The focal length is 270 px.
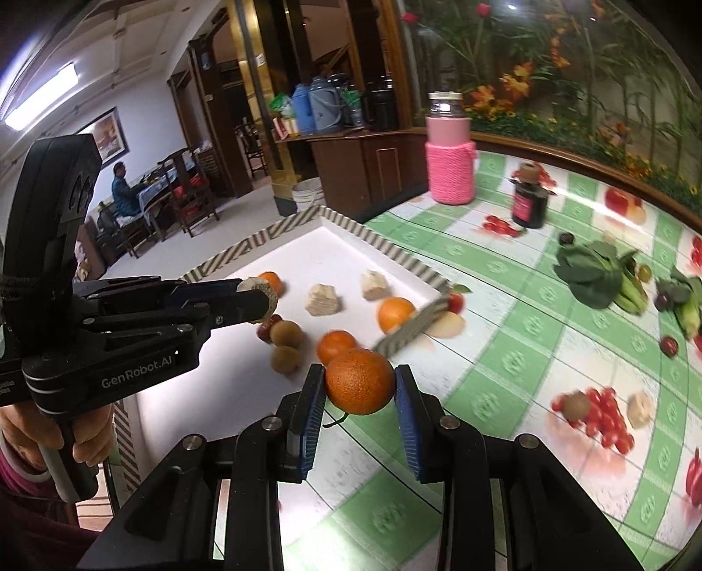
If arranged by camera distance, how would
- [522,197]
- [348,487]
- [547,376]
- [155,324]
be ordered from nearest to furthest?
[155,324] < [348,487] < [547,376] < [522,197]

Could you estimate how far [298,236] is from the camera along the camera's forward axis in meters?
0.352

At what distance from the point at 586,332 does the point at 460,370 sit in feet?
0.463

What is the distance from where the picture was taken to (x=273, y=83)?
1369 millimetres

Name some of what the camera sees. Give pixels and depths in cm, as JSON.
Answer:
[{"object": "orange", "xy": [360, 381], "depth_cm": 10.1}]

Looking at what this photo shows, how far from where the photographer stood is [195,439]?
0.201ft

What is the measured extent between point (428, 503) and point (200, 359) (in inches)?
9.41

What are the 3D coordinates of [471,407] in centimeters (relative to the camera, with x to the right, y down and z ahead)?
(8.2, 7.6, 17.4)

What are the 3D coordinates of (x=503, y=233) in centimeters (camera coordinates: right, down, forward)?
(19.8, -9.4, 32.3)

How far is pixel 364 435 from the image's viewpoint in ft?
0.568

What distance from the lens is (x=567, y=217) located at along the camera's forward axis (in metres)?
0.335

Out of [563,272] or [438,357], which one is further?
[563,272]

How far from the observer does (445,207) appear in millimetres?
398

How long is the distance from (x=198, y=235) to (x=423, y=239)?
115.91 inches

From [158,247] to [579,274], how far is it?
12.260ft

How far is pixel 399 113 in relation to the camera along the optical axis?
1108 mm

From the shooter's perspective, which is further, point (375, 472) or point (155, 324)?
point (375, 472)

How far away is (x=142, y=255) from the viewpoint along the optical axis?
2634 mm
